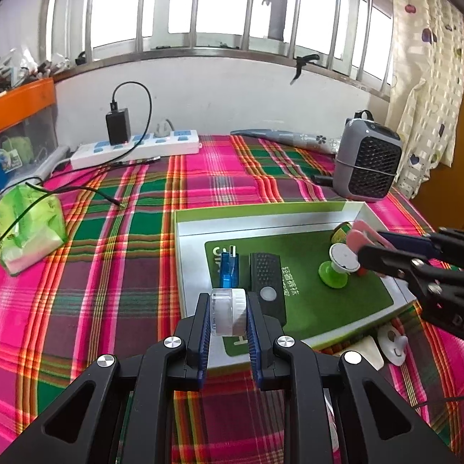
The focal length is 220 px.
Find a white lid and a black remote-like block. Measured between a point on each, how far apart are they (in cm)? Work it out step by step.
White lid: at (239, 312), depth: about 10.9 cm
Black remote-like block: at (266, 282), depth: about 16.7 cm
Difference across the image: about 2.5 cm
Depth difference = 16.7 - 10.9 = 5.8 cm
Straight-line distance = sqrt(difference across the image^2 + depth difference^2) = sqrt(2.5^2 + 5.8^2) = 6.3 cm
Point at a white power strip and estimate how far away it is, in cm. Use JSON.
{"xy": [139, 151], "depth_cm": 34.7}
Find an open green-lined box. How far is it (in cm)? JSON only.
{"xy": [190, 228], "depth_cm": 22.1}
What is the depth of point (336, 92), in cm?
51.4
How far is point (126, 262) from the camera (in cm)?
19.8
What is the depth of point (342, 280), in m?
0.192
